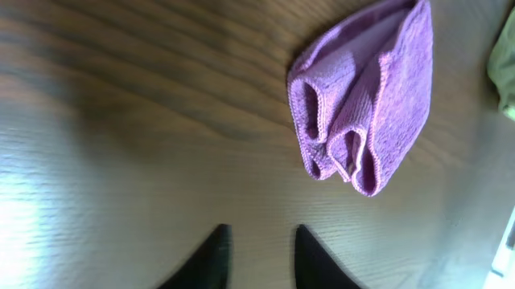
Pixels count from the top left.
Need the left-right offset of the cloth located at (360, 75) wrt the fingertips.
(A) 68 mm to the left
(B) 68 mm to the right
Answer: B
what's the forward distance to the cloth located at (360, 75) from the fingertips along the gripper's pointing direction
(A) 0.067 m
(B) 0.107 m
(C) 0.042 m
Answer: B
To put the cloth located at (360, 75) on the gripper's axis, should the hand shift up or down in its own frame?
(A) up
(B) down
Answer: A
